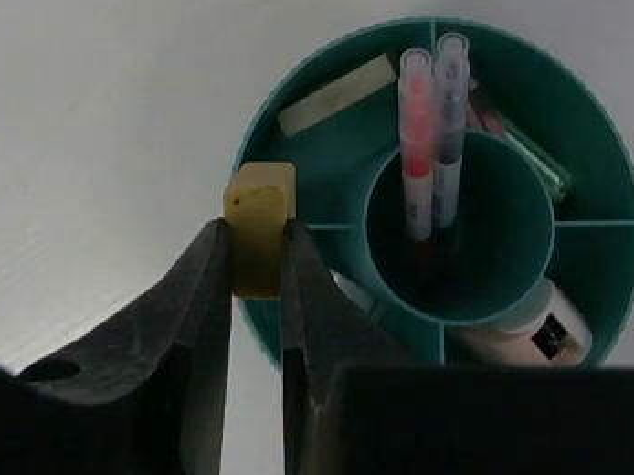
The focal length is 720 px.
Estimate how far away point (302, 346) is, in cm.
8.5
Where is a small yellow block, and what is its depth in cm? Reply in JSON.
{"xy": [262, 190], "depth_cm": 14.6}
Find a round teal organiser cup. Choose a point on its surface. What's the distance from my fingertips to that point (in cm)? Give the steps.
Where the fingertips would meet: pixel (256, 242), depth ≈ 14.9 cm
Round teal organiser cup: pixel (521, 238), depth ≈ 24.6 cm
Forward = object depth - fingertip depth = 24.6 - 14.9 = 9.7 cm
Right of the fingertips ≈ 8.7 cm
Down from the fingertips ≈ 1.1 cm
Straight-line distance = √(forward² + right² + down²) = √(9.7² + 8.7² + 1.1²) = 13.1 cm
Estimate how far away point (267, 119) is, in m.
0.275
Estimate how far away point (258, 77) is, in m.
0.349
